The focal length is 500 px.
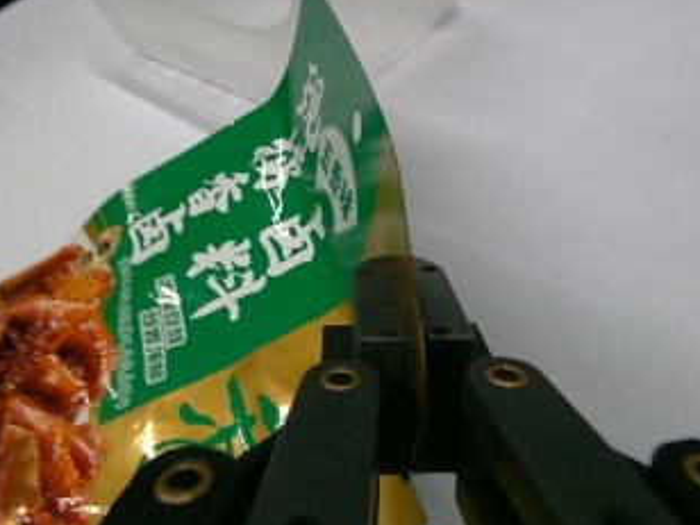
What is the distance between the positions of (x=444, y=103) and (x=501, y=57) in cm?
4.0

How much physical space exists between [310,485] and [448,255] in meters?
0.130

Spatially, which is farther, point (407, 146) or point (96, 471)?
point (407, 146)

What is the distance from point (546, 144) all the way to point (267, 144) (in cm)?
11.5

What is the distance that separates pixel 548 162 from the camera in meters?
0.189

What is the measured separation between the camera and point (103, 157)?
10.67 inches

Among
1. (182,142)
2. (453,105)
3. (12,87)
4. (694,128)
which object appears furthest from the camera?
(12,87)

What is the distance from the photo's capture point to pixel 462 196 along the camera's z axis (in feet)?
0.619

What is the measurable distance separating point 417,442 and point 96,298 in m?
0.163

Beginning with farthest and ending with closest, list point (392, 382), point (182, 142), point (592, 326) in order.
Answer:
1. point (182, 142)
2. point (592, 326)
3. point (392, 382)

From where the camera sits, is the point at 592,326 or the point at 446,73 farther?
the point at 446,73

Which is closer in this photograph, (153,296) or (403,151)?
(153,296)

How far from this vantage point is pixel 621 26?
22.9 centimetres

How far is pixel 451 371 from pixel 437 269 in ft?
0.104

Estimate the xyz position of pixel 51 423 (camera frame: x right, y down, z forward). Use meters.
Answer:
(-0.101, 0.055, 0.167)

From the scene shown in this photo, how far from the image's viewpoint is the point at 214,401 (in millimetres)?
159

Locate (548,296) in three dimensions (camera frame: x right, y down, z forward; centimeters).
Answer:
(6.2, 1.1, 15.4)

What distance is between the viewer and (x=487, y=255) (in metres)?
0.169

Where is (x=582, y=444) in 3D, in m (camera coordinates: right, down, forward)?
(0.027, 0.021, 0.057)

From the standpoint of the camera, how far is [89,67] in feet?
1.150

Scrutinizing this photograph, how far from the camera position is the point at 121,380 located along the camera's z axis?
0.174 meters

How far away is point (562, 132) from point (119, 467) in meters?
0.199

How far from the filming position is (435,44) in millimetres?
256
